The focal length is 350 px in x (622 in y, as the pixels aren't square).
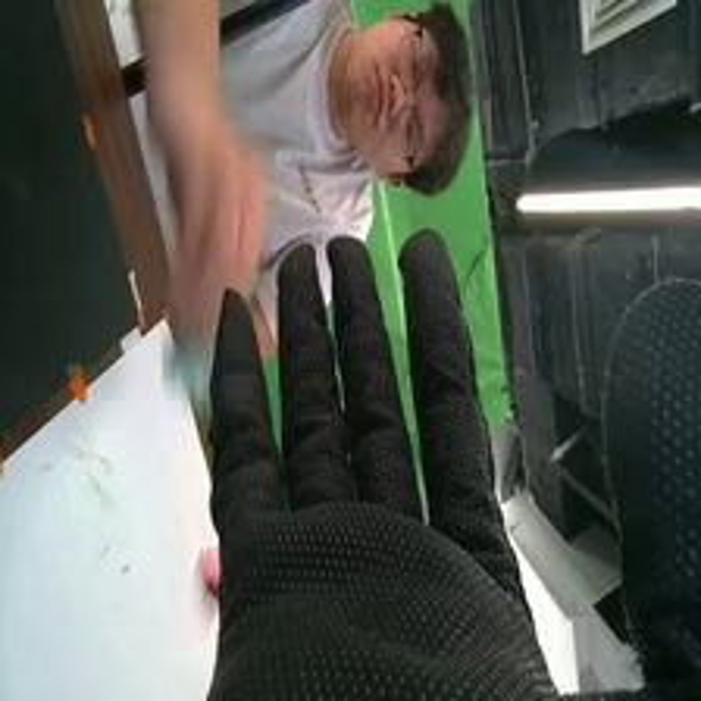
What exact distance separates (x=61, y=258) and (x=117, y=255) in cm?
8.4

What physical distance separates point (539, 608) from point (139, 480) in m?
3.034

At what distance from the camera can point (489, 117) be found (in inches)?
101.31

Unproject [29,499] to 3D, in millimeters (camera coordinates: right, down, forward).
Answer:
(-185, 49, 201)

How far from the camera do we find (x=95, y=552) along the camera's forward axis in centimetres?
24.2

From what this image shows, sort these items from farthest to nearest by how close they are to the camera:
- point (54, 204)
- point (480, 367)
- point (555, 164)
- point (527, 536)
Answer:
1. point (527, 536)
2. point (555, 164)
3. point (480, 367)
4. point (54, 204)

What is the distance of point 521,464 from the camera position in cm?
314.3

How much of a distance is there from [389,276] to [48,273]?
1.186 metres

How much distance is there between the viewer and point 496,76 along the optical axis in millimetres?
2482

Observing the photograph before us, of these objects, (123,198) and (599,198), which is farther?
(599,198)

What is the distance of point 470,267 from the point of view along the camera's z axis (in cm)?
147.6

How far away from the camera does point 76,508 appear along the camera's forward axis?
0.767ft

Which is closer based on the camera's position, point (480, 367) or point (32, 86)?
point (32, 86)

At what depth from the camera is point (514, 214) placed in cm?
247.4

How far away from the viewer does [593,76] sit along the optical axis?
1.907 metres

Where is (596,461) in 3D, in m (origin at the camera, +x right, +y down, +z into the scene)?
(1.598, 0.419, 2.310)

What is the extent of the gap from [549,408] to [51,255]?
272.4 centimetres

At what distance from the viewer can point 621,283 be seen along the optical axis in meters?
1.837

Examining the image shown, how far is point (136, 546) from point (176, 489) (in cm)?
8.8

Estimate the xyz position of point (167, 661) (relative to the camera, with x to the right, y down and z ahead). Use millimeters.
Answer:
(-158, 150, 298)

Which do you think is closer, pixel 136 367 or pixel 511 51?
pixel 136 367

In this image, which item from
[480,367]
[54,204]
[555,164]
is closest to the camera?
[54,204]

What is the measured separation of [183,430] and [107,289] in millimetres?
134
